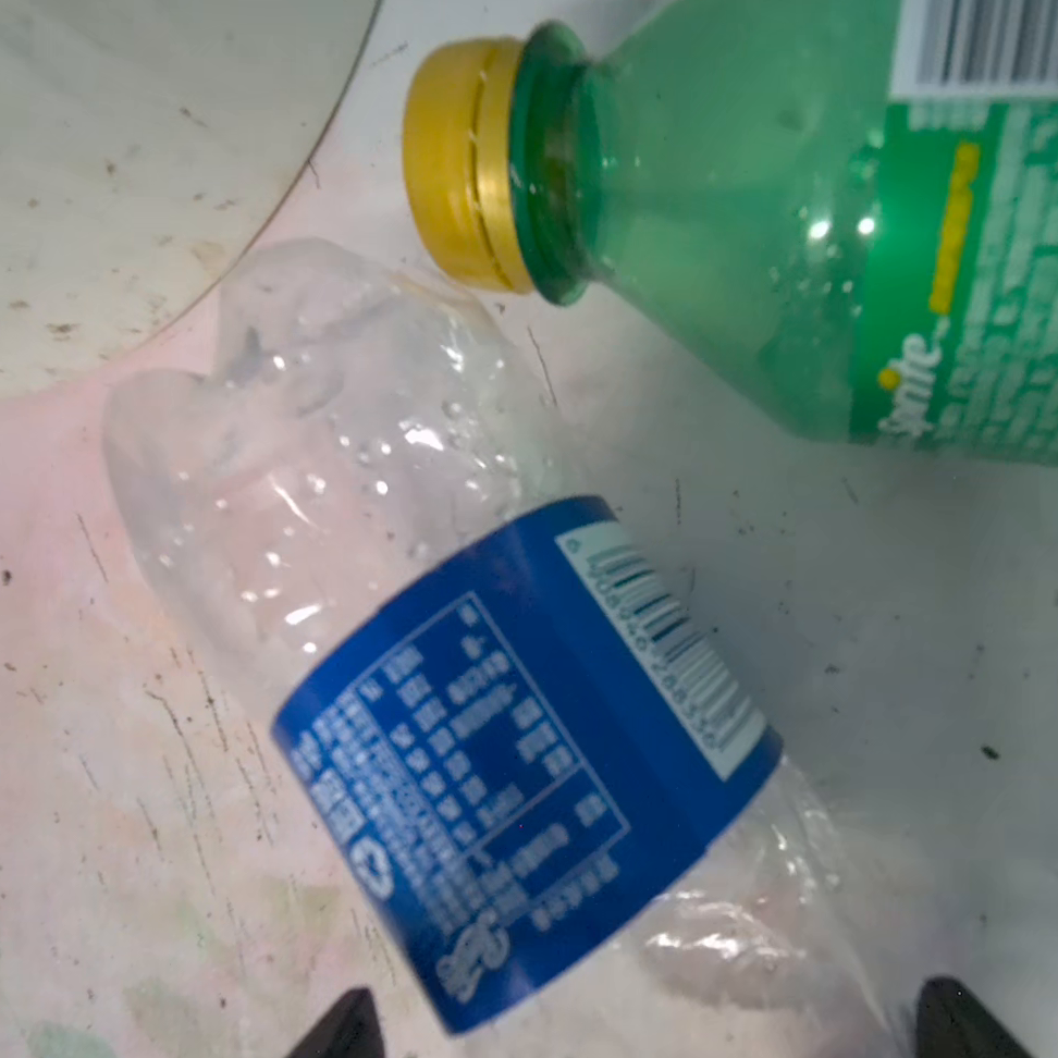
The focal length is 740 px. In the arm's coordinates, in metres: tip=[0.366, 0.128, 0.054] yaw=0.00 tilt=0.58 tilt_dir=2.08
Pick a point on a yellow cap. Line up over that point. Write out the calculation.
Yellow cap: at (464, 163)
Where the gripper would land: (699, 910)
Error right in the image ≈ -0.020 m
Error up in the image ≈ 0.103 m
Image right, in the arm's axes = (cos(yaw), sin(yaw)) = (cos(0.00), sin(0.00)) = (1.000, 0.000)
Image up, in the arm's axes = (-sin(yaw), cos(yaw)) = (0.000, 1.000)
Move = error right × image right + error up × image up = -0.020 × (1.000, 0.000) + 0.103 × (0.000, 1.000) = (-0.020, 0.103) m
Target = tip + move = (0.366, 0.128) + (-0.020, 0.103) = (0.346, 0.231) m
Length of the move = √((-0.020)² + 0.103²) = 0.105 m
Lined up before the move (within 0.02 m)? 0.105 ≥ 0.02, so no
